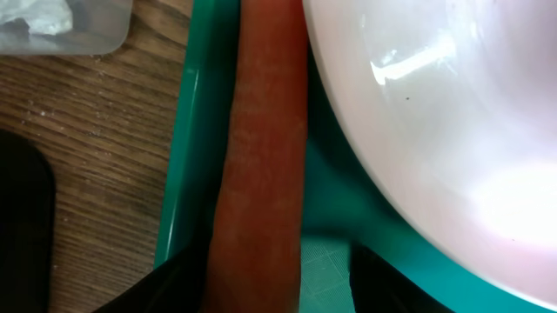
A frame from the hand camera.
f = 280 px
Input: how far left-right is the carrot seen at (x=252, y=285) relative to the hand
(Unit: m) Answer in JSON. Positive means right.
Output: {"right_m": -0.006}
